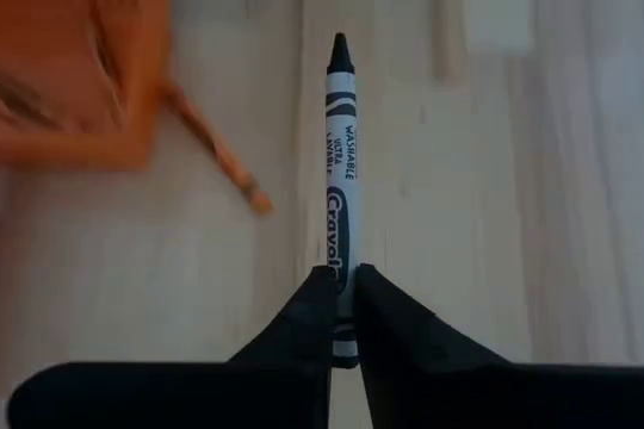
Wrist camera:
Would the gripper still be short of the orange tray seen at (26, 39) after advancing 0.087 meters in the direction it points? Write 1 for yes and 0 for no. 1
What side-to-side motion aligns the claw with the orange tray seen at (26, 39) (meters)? left: 0.151
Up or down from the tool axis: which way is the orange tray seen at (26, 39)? up
